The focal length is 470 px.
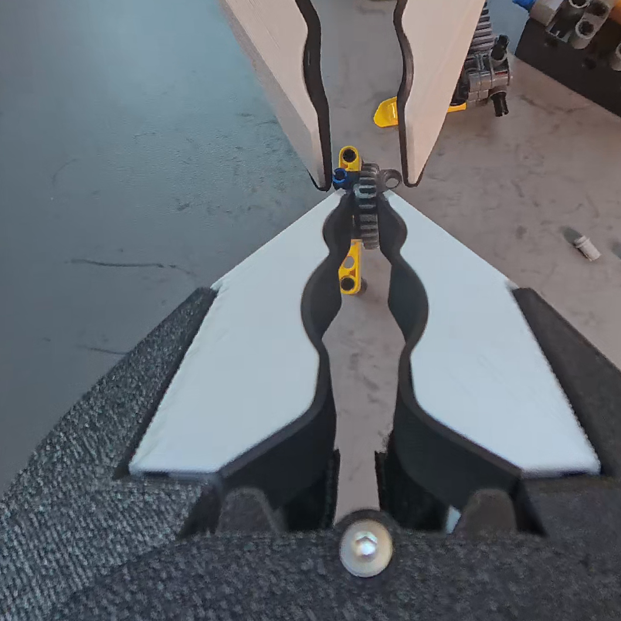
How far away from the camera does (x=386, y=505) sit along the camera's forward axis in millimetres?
193

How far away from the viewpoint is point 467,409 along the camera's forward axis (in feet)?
0.235

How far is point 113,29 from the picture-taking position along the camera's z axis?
0.218 m

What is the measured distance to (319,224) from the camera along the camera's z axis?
114mm

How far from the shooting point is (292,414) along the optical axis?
0.244 feet

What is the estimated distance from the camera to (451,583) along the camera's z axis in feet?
0.171

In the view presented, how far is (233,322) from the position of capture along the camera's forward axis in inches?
3.56

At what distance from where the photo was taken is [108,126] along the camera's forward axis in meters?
0.219
